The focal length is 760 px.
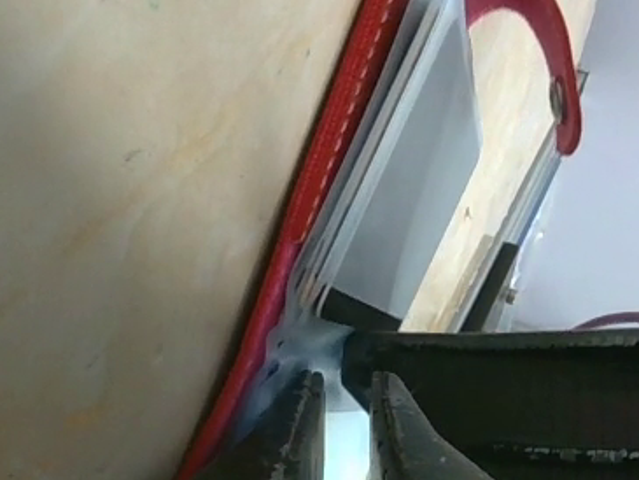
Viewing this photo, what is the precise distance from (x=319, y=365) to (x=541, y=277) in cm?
63.7

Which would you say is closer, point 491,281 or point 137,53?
point 137,53

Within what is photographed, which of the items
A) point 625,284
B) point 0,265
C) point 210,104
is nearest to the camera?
point 0,265

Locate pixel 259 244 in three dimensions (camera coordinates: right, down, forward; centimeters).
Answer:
(-0.9, 0.1, 11.3)

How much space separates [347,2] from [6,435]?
0.076 metres

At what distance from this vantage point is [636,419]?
14.0 centimetres

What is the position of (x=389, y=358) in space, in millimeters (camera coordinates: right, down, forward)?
(15, 25, 158)

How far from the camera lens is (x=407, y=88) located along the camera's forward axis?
13.0 cm

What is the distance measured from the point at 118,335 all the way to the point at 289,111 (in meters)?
0.041

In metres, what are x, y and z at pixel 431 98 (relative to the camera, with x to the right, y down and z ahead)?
(0.022, -0.027, 0.147)

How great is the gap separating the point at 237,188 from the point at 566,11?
30.8 centimetres

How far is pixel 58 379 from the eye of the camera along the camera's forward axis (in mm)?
76

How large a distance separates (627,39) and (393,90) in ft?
1.703

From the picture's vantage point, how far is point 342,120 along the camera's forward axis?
11.8cm

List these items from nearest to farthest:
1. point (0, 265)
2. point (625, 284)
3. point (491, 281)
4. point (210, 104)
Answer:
point (0, 265)
point (210, 104)
point (491, 281)
point (625, 284)

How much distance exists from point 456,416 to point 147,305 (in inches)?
3.28

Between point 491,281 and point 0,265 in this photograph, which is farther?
point 491,281

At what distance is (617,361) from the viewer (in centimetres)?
14.5

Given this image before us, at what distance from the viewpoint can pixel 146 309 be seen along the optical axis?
88 millimetres

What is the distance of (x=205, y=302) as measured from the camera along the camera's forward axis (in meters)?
0.103

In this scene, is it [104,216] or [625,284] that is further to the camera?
[625,284]

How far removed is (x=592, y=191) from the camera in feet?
2.182

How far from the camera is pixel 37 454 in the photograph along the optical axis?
77 mm
